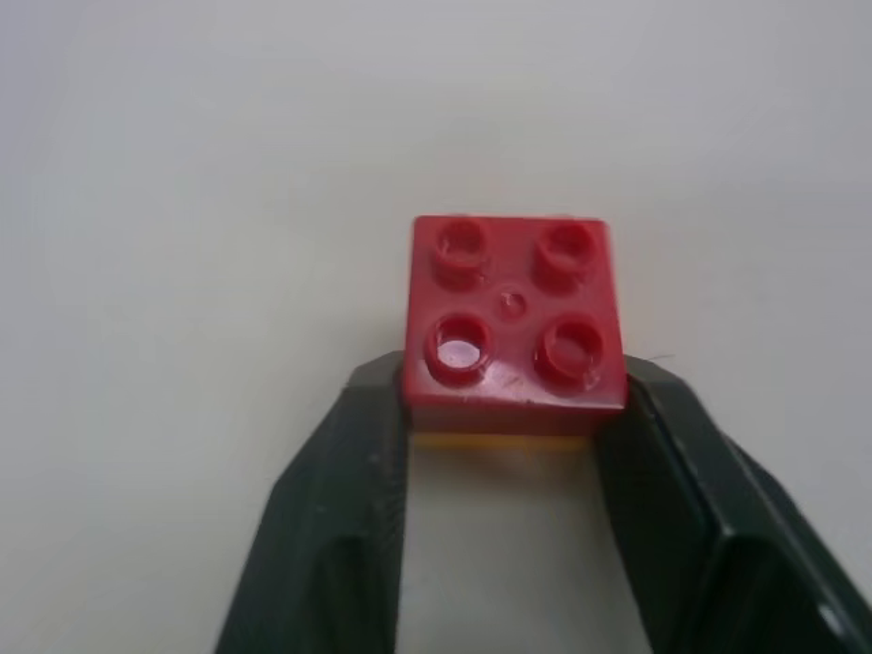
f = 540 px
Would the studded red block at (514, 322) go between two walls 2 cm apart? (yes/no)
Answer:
No.
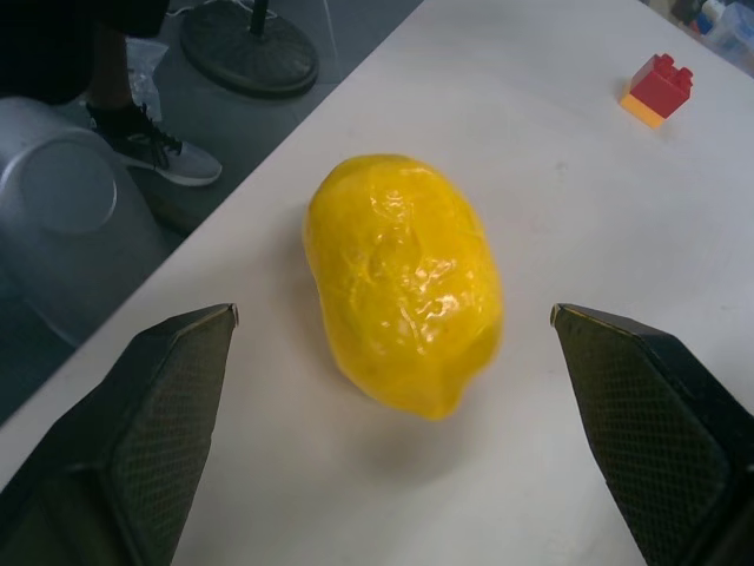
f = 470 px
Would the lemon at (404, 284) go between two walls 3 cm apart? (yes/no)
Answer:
No.
